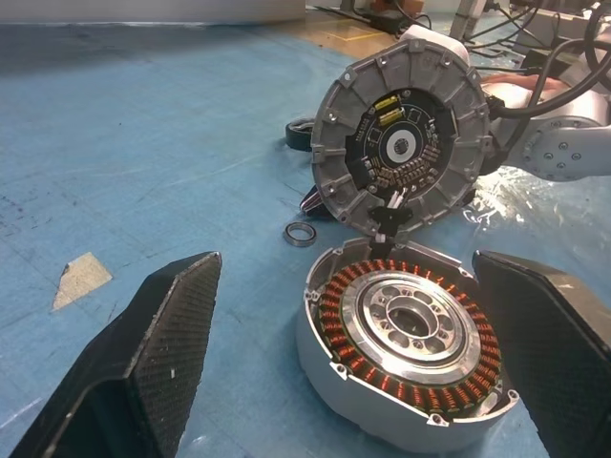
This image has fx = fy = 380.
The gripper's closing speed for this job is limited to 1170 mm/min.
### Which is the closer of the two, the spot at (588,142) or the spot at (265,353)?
It looks like the spot at (265,353) is nearer.

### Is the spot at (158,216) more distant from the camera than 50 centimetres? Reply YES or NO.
NO

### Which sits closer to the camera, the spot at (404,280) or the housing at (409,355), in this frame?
The housing at (409,355) is the nearer one.

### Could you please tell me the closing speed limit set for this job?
The closing speed limit is 1170 mm/min.

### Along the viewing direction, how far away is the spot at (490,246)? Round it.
I'd say 28 centimetres.

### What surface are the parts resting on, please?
A worn blue surface

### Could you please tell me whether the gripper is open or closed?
The gripper is open.

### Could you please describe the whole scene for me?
An opened motor-like unit with a ring of copper windings sits on a worn blue surface, with a round grey cover holding a circuit board standing behind it. A small dark ring lies nearby, and cables and part of a white robotic-looking machine are visible in the background. Two dark gripper fingers frame the view from the left and right.

